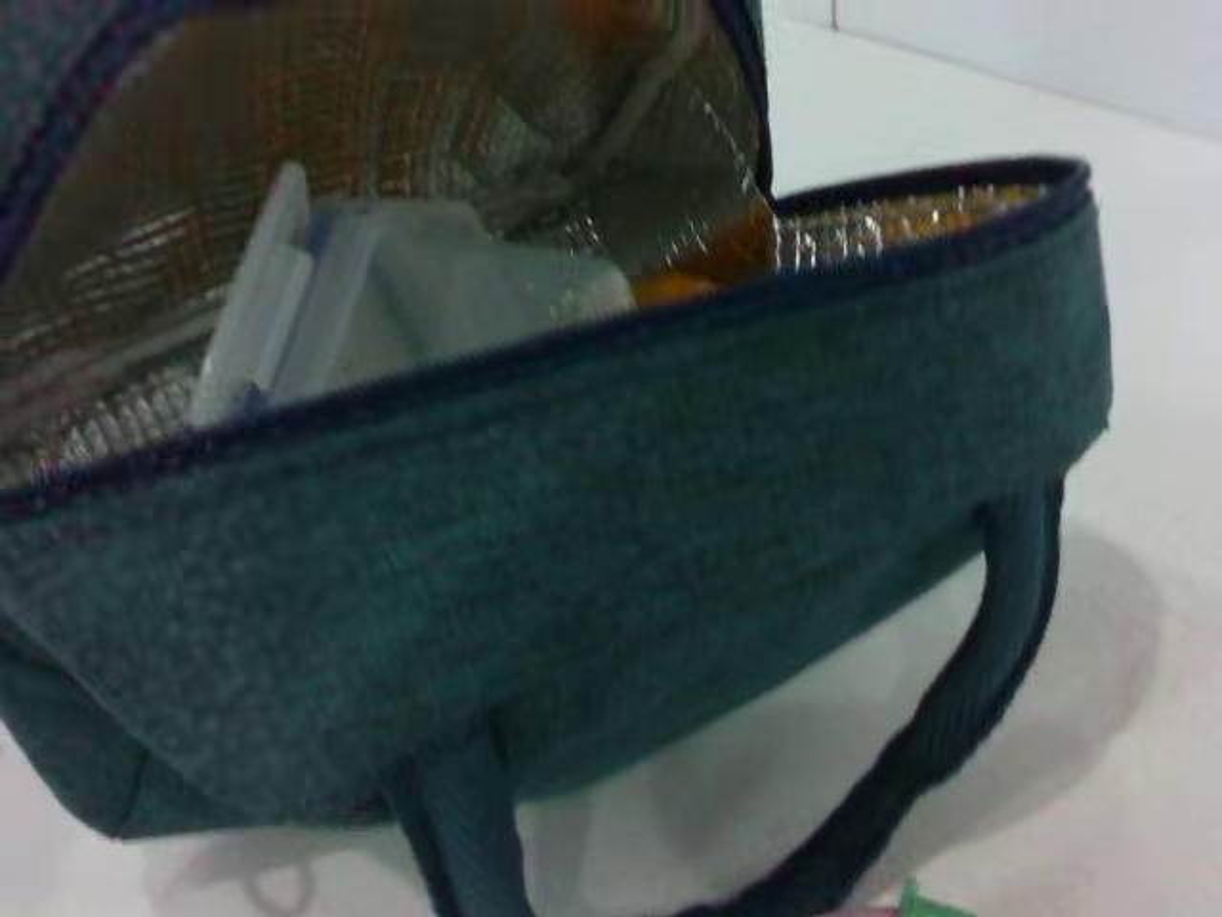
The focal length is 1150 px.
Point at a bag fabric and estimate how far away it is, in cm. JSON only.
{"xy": [426, 600], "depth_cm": 16.4}
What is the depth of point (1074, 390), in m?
0.193
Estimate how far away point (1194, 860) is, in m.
0.237
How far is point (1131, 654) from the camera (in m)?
0.281
